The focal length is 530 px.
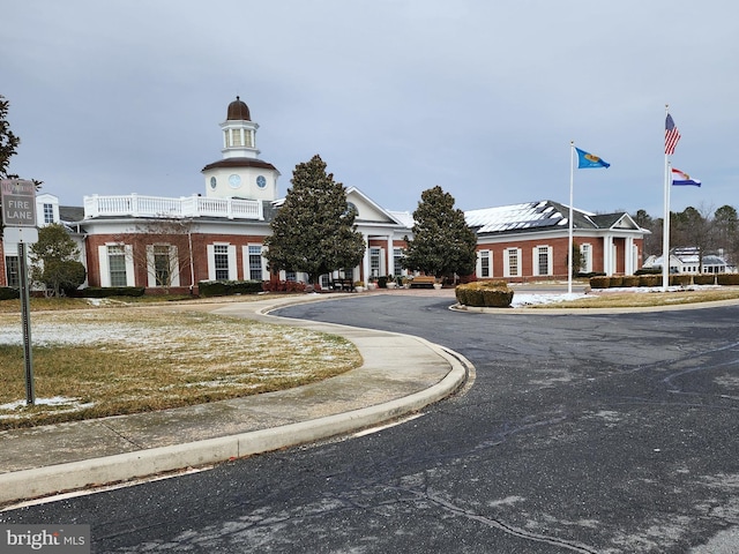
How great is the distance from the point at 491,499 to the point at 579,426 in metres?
2.09

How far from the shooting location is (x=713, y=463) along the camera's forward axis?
14.2ft

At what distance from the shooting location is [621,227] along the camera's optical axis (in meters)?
49.5

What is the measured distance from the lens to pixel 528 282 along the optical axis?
48.9 metres

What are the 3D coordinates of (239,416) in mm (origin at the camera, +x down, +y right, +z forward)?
(1487, -1389, 5652)

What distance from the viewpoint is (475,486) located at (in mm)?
3975

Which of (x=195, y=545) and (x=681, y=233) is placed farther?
(x=681, y=233)

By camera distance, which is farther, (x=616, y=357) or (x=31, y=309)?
(x=31, y=309)

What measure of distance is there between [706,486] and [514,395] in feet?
9.84

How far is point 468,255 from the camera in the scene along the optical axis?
42812 mm

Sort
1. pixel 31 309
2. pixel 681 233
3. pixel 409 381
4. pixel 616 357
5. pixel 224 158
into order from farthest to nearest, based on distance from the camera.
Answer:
pixel 681 233
pixel 224 158
pixel 31 309
pixel 616 357
pixel 409 381

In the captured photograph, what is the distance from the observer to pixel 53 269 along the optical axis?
31.1 metres

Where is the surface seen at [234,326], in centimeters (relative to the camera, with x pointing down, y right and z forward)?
(142, -390, 1531)

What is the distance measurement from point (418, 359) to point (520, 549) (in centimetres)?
612

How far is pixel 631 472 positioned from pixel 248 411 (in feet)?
12.4

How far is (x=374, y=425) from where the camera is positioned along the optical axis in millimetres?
5688

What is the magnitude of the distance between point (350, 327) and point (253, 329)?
9.10 feet

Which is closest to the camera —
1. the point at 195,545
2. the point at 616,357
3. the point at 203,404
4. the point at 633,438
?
the point at 195,545

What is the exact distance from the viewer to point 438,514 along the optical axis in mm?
3543

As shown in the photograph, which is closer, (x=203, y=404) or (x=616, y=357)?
(x=203, y=404)

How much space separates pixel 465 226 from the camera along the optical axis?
43875 mm

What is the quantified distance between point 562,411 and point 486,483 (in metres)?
2.36

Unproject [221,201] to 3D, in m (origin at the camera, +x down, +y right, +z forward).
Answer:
(-5.47, -10.73, 38.22)
